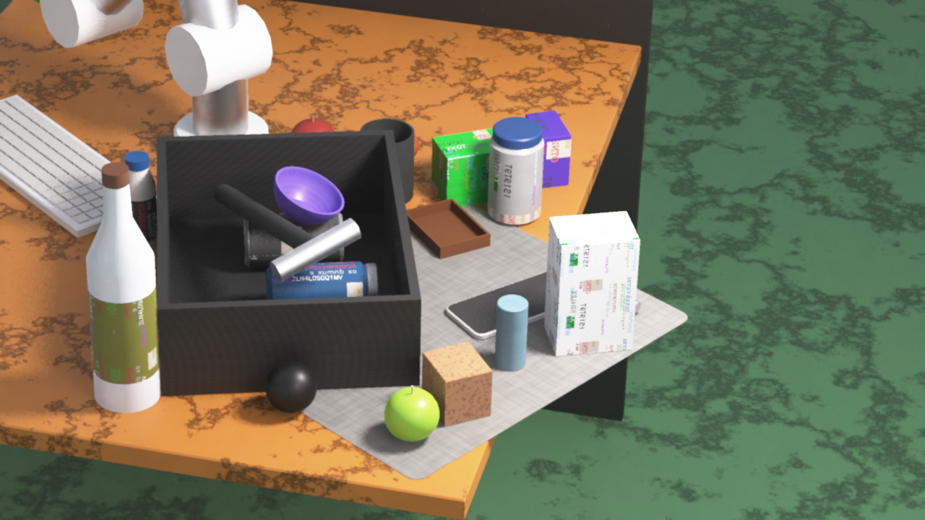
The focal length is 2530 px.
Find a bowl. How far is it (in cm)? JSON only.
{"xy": [306, 196], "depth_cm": 315.1}
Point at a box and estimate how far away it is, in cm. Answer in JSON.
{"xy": [457, 383], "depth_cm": 286.0}
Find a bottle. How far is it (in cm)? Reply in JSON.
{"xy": [142, 195], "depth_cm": 314.3}
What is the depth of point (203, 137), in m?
3.20
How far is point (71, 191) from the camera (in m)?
3.28
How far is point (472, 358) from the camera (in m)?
2.89
